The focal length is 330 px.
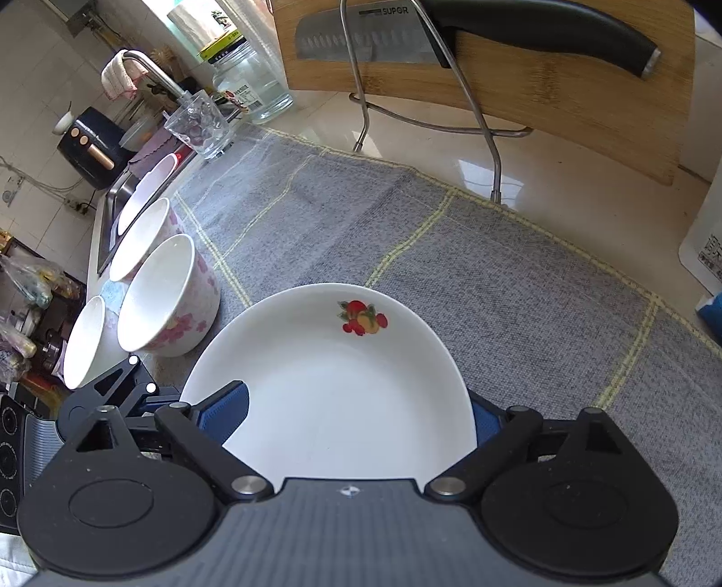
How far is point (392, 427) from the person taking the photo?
0.130 metres

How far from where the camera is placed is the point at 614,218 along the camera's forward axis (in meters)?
0.152

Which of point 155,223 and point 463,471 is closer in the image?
point 463,471

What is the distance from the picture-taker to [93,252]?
616mm

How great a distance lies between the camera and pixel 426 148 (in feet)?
0.792

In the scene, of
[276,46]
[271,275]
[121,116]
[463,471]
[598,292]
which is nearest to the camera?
[463,471]

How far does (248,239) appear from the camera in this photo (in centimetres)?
29.0

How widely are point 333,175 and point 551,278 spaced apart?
19.1 cm

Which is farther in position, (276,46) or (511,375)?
(276,46)

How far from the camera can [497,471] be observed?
6.0 cm

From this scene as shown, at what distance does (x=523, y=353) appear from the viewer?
14.6cm

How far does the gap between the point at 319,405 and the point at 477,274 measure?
10.5cm

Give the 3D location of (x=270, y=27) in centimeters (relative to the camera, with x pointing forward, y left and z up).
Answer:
(29.4, 10.2, 31.4)

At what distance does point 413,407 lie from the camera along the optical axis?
12.7cm

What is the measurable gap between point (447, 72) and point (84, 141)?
4.065 feet

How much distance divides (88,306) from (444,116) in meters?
0.426

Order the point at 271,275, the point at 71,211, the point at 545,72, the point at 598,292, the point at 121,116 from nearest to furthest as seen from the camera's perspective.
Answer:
the point at 545,72 → the point at 598,292 → the point at 271,275 → the point at 121,116 → the point at 71,211

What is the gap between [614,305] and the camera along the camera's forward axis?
133mm

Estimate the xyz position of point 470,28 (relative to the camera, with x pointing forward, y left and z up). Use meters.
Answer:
(0.118, -0.054, 0.127)

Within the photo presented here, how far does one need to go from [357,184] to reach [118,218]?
69.6 cm

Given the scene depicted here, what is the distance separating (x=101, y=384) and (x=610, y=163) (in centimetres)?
37.4

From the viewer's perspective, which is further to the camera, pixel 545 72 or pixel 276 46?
pixel 276 46

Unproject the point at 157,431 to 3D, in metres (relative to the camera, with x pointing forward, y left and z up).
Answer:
(0.075, 0.056, -0.038)
